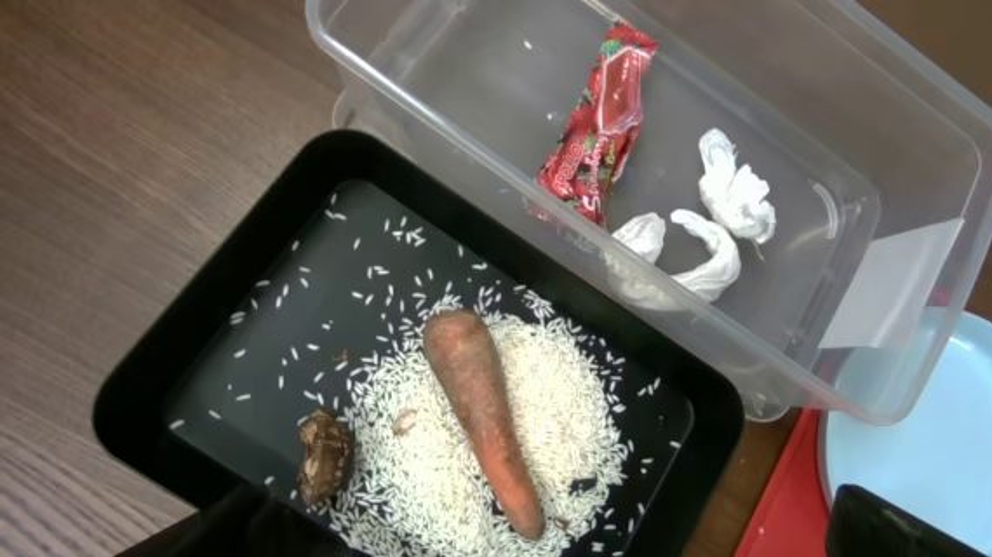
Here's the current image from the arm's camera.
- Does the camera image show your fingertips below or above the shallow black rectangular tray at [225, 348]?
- Below
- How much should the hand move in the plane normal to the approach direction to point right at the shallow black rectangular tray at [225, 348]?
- Left: 0.174 m, down: 0.074 m
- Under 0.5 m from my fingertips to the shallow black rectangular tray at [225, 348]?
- Yes
